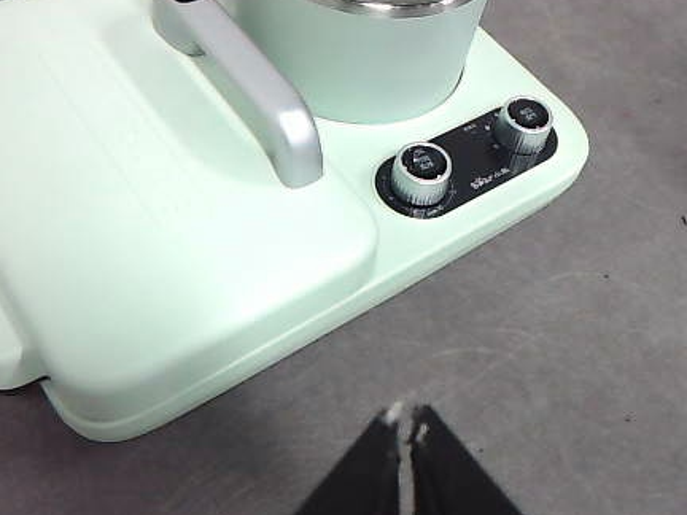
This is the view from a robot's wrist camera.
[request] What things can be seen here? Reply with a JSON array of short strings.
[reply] ["pale green appliance", "pale green pot", "silver handle", "control knobs", "black control panel", "grey surface", "dark gripper"]
[request] What is the distance between the camera and the spot at (x=102, y=69)?
[reply] ~40.4 cm
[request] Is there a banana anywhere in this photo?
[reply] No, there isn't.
[request] How far back from the lens is the point at pixel (x=361, y=26)?
[reply] ~38.3 cm
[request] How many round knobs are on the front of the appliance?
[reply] There are two round knobs.
[request] Work out how far the point at pixel (x=361, y=26) is from the spot at (x=102, y=69).
[reply] ~14.2 cm
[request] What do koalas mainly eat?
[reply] Koalas mainly eat eucalyptus leaves.
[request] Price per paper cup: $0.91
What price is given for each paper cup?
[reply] $0.91
[request] What distance is there between the spot at (x=288, y=347) and the spot at (x=573, y=434)?
[reply] ~17.2 cm
